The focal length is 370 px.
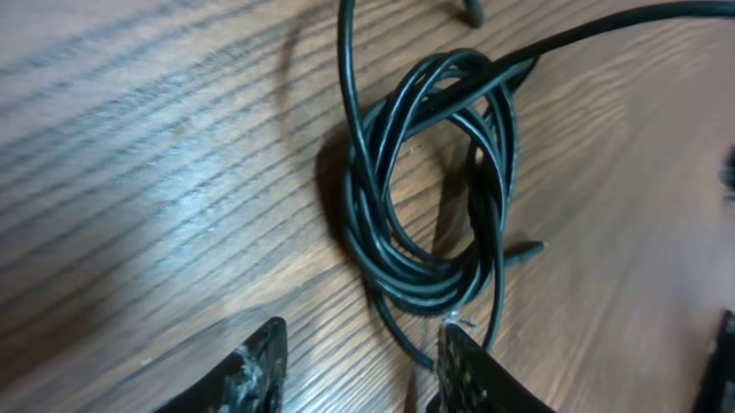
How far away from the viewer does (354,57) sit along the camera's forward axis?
166 millimetres

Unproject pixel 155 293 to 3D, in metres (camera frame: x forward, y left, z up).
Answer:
(0.117, 0.067, -0.027)

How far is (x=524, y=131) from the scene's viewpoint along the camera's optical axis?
0.784 feet

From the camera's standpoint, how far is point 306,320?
0.145 metres

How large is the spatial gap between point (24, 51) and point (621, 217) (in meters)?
0.379

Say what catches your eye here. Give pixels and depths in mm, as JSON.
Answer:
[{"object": "coil", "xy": [431, 172], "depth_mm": 188}]

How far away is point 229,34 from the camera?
0.135 meters

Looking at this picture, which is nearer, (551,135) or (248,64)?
(248,64)

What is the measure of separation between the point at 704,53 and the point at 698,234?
248mm

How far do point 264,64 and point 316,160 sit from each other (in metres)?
0.041

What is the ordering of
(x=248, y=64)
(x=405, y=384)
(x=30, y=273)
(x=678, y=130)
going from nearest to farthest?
(x=30, y=273)
(x=248, y=64)
(x=405, y=384)
(x=678, y=130)

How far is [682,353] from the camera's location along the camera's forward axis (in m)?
0.377

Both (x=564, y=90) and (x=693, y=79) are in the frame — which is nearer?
(x=564, y=90)

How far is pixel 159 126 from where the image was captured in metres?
0.120

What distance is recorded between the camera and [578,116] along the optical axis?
28.1cm

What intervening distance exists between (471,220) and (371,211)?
0.063 metres

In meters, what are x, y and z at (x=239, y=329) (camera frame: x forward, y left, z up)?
(0.131, 0.045, -0.043)

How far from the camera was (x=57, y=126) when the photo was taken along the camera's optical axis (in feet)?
0.346
